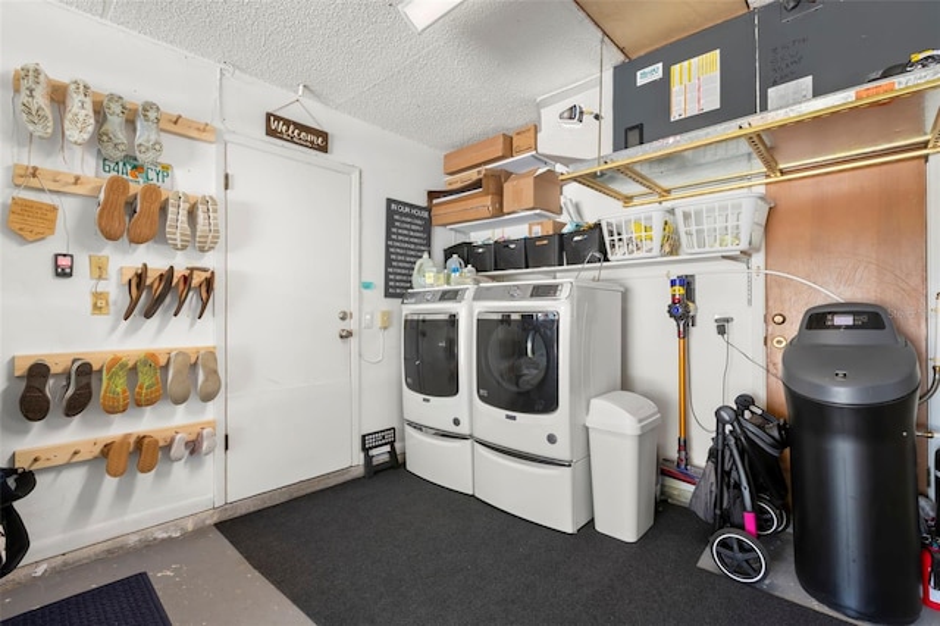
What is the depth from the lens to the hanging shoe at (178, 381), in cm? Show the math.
Edge pixels: (179, 350), (179, 404)
Real size parallel to the image plane ≈ 27.9 cm
Size in pixels = 404 - 350 = 54 px
Focal length ≈ 420 px
Distance = focal length · real size / size in pixels = 420 · 27.9 / 54 = 217.0 cm
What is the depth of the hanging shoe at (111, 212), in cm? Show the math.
Edge pixels: (115, 175), (110, 241)
Real size parallel to the image plane ≈ 30.7 cm
Size in pixels = √((115 - 110)² + (241 - 175)²) = 66 px
Distance = focal length · real size / size in pixels = 420 · 30.7 / 66 = 195.4 cm
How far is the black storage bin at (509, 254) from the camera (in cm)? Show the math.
Edge pixels: (494, 253), (525, 253)
Real size parallel to the image plane ≈ 22.7 cm
Size in pixels = 525 - 494 = 31 px
Distance = focal length · real size / size in pixels = 420 · 22.7 / 31 = 307.5 cm
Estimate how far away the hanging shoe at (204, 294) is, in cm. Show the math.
Edge pixels: (206, 272), (201, 319)
Real size parallel to the image plane ≈ 25.5 cm
Size in pixels = √((206 - 201)² + (319 - 272)²) = 47 px
Distance = focal length · real size / size in pixels = 420 · 25.5 / 47 = 227.9 cm
